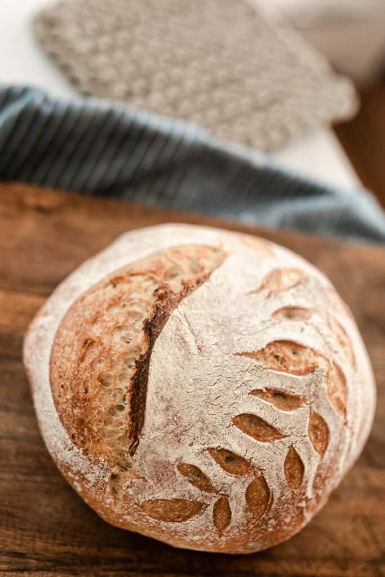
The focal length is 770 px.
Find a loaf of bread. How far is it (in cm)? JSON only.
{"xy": [200, 386], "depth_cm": 47.8}
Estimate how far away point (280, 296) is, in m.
0.518
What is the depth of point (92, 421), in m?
0.483
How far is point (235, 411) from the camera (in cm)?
48.0
